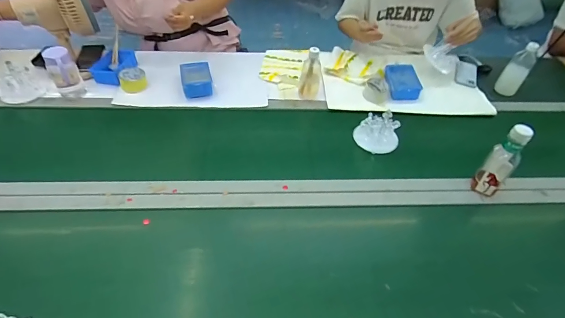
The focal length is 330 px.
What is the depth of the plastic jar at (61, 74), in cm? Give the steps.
Edge pixels: (50, 47), (76, 97)
True size ≈ 17.3 cm
Size in pixels = √((76 - 50)² + (97 - 47)²) = 56 px
Depth = focal length · true size / size in pixels = 330 · 17.3 / 56 = 101.9 cm
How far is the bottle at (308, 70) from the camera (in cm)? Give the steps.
Edge pixels: (317, 47), (306, 99)
True size ≈ 17.4 cm
Size in pixels = √((317 - 306)² + (99 - 47)²) = 53 px
Depth = focal length · true size / size in pixels = 330 · 17.4 / 53 = 108.3 cm
